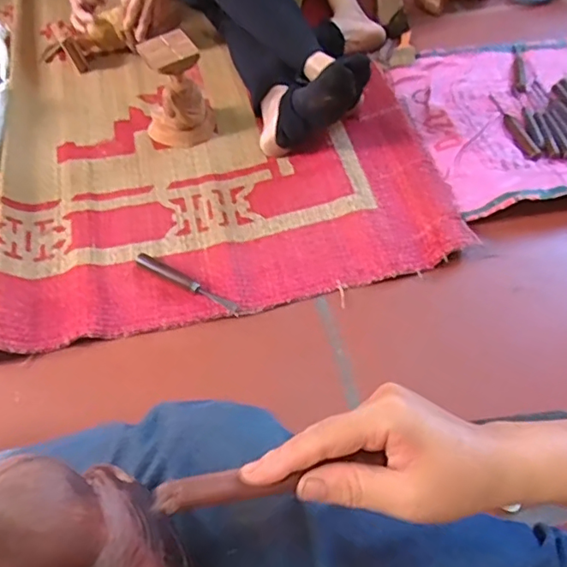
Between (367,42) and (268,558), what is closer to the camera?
(268,558)

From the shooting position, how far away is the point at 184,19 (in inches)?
46.86

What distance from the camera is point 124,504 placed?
0.293m

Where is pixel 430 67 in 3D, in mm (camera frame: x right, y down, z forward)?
(285, -420, 1054)

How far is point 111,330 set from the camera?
0.733 metres

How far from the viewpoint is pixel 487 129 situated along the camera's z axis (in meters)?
0.948

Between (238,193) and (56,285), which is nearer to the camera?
(56,285)

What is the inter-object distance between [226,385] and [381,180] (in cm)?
43.9

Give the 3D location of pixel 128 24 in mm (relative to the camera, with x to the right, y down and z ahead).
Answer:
(-300, -504, 1054)

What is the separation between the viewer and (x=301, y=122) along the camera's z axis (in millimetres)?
865

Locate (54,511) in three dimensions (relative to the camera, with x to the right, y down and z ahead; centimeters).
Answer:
(-9.6, 9.6, 22.7)

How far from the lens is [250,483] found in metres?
0.277

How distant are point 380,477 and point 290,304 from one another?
1.603ft

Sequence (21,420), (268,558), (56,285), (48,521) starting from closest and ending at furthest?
(48,521)
(268,558)
(21,420)
(56,285)

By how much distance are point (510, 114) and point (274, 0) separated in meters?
0.470

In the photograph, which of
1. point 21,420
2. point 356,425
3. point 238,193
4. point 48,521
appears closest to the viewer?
point 48,521

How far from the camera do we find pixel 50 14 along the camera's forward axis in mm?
1201

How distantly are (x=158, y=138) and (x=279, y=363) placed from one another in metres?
0.497

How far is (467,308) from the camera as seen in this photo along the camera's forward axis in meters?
0.787

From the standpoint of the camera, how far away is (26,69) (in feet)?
3.476

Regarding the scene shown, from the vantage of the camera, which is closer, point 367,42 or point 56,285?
point 56,285

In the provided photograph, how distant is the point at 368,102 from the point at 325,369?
53.4cm

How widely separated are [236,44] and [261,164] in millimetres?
284
